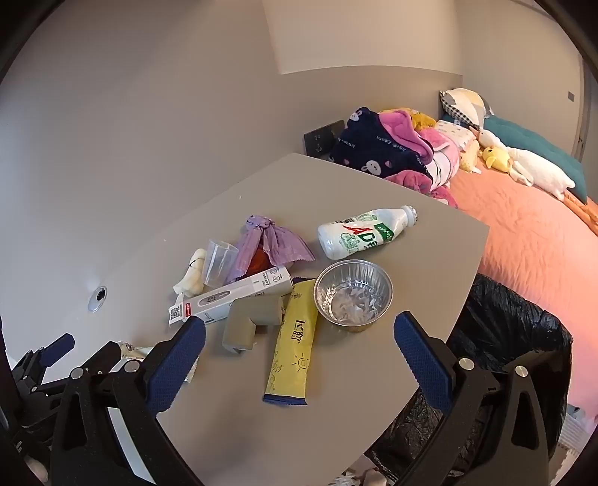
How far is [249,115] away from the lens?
1.425ft

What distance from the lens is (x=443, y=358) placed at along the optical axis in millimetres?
65

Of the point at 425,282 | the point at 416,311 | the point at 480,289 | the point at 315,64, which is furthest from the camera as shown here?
the point at 315,64

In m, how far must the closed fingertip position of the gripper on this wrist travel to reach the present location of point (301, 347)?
0.099

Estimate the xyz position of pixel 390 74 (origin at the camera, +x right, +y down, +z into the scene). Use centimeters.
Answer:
(37.3, -72.9, 67.7)

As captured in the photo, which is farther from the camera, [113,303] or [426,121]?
[426,121]

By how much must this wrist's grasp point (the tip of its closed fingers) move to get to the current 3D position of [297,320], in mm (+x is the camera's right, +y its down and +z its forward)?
(-3, 34, 99)

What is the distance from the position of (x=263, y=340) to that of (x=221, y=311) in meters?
0.062

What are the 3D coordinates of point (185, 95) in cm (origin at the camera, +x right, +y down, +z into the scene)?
(-21.6, -29.4, 31.9)

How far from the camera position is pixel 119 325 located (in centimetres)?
27.2

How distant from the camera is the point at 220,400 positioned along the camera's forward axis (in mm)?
195

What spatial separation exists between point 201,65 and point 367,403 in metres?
0.577

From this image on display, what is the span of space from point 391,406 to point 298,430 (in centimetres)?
9.1

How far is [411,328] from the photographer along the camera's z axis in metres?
0.086

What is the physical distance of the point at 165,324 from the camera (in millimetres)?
269

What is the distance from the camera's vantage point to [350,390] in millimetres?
189

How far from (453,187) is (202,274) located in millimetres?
1004

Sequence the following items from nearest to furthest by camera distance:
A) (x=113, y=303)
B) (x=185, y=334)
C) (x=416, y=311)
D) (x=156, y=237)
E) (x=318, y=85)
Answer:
(x=185, y=334), (x=416, y=311), (x=113, y=303), (x=156, y=237), (x=318, y=85)

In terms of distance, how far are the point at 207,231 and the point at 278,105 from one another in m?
0.342

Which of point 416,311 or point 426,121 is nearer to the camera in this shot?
point 416,311

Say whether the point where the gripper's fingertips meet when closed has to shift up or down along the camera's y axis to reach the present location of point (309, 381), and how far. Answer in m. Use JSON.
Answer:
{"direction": "down", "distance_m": 0.093}

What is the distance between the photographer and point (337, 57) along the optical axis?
488mm

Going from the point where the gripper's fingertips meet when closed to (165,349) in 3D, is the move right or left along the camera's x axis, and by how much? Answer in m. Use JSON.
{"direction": "left", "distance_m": 0.054}

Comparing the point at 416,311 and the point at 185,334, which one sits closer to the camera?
the point at 185,334

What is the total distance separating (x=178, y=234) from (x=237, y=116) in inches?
10.91

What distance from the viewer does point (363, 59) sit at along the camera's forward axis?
551 millimetres

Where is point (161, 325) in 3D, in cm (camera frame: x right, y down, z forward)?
(-19.5, 10.3, 26.8)
